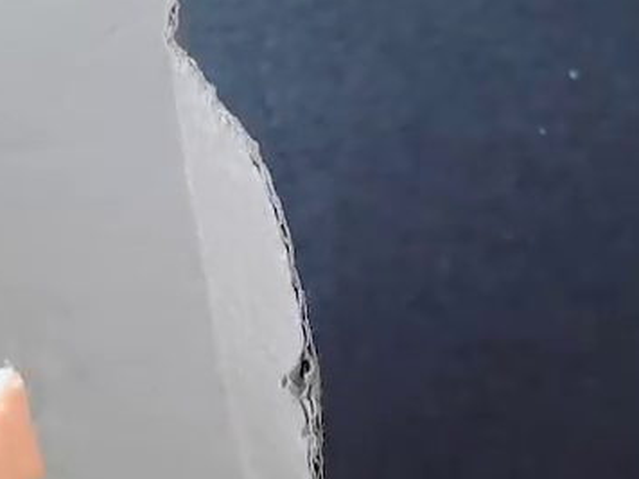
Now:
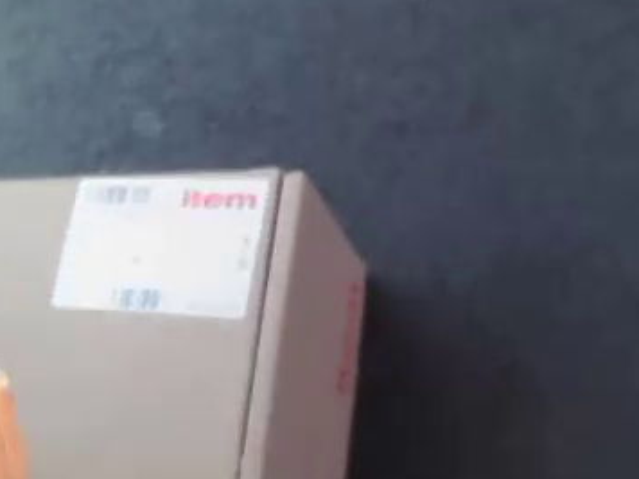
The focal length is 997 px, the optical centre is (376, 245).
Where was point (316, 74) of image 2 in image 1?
[385, 243]
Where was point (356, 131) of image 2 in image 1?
[434, 345]
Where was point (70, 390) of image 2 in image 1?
out of view
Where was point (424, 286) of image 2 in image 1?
out of view
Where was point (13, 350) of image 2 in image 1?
out of view
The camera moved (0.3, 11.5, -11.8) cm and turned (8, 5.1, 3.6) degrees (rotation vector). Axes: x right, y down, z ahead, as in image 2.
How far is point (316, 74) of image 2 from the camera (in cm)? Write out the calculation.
In image 1: (385, 243)
Lens distortion: small
Corrected for the turn = (385, 243) rotated by (-8, -5.1, -3.6) degrees = (300, 386)
Shift in y = 386 − 74 = 312 px
Pixels from centre = 386 − 245 = 141 px
Depth = (focal length × move down − pixels from centre × move ahead) ÷ shift = (997 × 11.5 − 141 × (-11.8)) ÷ 312 = (11465.5 − (-1663.8)) ÷ 312 = 13129.3 ÷ 312 = 42.1 cm
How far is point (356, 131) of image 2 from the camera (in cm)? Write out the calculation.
In image 1: (434, 345)
Lens distortion: small
Corrected for the turn = (434, 345) rotated by (-8, -5.1, -3.6) degrees = (356, 487)
Shift in y = 487 − 131 = 356 px
Pixels from centre = 487 − 245 = 242 px
Depth = (focal length × move down − pixels from centre × move ahead) ÷ shift = (997 × 11.5 − 242 × (-11.8)) ÷ 356 = (11465.5 − (-2855.6)) ÷ 356 = 14321.1 ÷ 356 = 40.2 cm
